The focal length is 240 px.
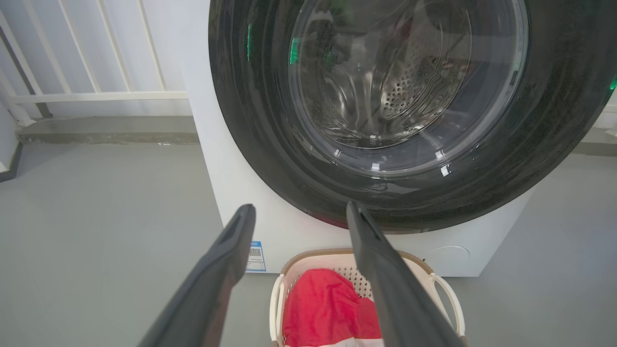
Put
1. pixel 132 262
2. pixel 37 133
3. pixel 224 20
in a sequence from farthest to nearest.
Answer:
pixel 37 133 > pixel 132 262 > pixel 224 20

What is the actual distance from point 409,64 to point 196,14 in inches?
11.11

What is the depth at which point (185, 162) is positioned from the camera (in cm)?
92.2

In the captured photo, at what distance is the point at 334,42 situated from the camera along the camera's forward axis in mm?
314

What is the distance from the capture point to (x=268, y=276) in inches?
21.46

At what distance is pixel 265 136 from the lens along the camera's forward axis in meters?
0.342

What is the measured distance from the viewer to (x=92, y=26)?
94.2 centimetres

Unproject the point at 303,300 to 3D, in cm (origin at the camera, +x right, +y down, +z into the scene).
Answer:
(-0.5, 22.0, 39.2)

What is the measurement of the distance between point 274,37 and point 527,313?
707 mm

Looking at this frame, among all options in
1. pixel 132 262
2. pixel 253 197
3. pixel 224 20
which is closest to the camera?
pixel 224 20

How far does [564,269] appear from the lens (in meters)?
0.554

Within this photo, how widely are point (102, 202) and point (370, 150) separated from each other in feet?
2.682

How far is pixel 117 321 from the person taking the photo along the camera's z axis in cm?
45.1

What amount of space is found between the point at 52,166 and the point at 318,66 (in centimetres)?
113.8

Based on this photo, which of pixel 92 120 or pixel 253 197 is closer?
pixel 253 197

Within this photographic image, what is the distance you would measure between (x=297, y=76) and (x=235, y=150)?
14.9cm

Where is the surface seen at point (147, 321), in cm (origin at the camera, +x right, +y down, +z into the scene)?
(-30.8, 30.0, 45.3)

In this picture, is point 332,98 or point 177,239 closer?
point 332,98

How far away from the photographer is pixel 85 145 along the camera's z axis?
1.012 metres

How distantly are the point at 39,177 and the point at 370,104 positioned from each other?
3.789ft

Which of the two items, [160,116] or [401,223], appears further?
[160,116]

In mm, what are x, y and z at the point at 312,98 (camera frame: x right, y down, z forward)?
(9, -101, 352)

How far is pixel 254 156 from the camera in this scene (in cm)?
35.7
